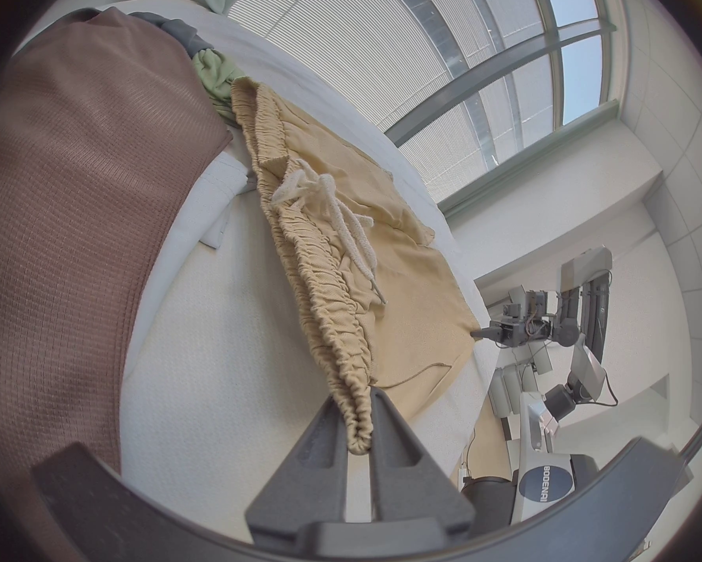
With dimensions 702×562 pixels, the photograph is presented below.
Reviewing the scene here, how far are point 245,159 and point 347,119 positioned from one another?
0.580m

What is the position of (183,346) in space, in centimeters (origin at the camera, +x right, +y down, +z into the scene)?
(-8.3, 3.2, 8.1)

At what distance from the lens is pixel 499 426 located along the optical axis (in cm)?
178.3

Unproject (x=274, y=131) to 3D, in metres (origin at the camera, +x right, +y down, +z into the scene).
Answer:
(-0.069, -0.134, 0.152)

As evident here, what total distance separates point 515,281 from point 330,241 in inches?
108.20

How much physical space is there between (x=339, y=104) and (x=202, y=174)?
2.632 ft

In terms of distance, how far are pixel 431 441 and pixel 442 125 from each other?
1813 mm

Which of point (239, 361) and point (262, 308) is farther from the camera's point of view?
point (262, 308)

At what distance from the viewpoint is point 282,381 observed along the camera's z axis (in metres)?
0.111

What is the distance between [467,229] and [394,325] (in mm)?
2145

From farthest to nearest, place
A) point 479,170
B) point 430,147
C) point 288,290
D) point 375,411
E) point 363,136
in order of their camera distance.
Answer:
point 479,170 → point 430,147 → point 363,136 → point 288,290 → point 375,411

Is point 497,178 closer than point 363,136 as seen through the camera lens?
No

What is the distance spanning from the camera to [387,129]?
1.280 metres

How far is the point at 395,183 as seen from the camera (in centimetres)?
56.9

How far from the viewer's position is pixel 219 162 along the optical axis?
0.420ft

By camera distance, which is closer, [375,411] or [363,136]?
[375,411]

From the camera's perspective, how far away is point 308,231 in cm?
11.0

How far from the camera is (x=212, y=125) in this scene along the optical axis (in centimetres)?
12.7

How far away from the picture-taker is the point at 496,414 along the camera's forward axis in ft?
5.755

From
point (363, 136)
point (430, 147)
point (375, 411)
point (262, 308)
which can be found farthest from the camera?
point (430, 147)

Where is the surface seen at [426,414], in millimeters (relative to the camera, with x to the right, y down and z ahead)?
(86, 153, 197)

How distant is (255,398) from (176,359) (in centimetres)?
4.6

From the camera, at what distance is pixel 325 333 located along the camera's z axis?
0.267ft
